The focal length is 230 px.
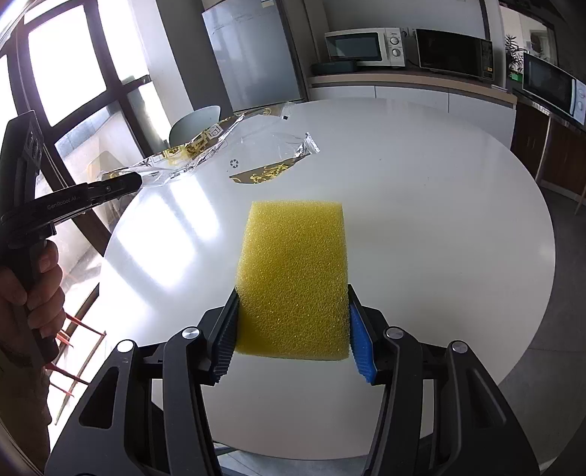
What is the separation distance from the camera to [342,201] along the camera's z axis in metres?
0.249

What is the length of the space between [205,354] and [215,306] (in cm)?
12.6

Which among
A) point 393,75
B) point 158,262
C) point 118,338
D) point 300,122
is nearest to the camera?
point 118,338

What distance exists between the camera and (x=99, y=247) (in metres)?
1.293

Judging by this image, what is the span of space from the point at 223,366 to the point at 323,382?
8.3cm

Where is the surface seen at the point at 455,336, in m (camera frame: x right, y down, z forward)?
(0.113, 0.069, 0.121)

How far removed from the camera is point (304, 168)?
322 millimetres

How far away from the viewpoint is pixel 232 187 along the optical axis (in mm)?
333

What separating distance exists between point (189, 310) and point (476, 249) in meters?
0.270

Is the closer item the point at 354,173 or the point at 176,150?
the point at 176,150

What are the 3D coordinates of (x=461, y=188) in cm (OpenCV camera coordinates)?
(20.4, -5.8, 22.0)

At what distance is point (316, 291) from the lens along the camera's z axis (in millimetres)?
108

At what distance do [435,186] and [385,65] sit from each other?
1.206 metres

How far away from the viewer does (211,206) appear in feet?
1.021

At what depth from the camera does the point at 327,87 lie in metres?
1.086

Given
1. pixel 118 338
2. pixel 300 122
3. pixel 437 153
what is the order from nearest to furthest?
pixel 118 338 → pixel 437 153 → pixel 300 122

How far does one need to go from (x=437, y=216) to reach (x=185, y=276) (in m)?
0.270

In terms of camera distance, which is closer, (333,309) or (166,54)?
(333,309)

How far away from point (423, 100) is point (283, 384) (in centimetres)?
125.6

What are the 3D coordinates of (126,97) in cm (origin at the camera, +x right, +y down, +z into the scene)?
(-123.8, -103.1, 113.5)

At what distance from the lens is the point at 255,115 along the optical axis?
0.218 metres

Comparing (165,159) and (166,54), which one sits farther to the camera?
(166,54)

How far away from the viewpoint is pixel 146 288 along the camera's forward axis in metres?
0.226
